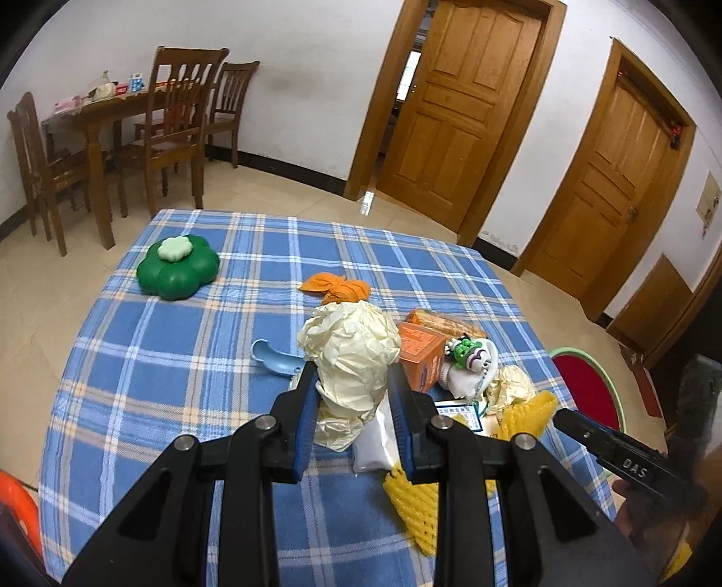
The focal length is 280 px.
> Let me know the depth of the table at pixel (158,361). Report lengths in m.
0.184 metres
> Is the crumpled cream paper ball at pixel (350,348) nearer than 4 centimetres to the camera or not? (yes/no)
no
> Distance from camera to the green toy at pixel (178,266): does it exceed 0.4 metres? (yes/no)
no
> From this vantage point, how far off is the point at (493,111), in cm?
139.5 centimetres
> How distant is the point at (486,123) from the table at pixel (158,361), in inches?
81.6 inches
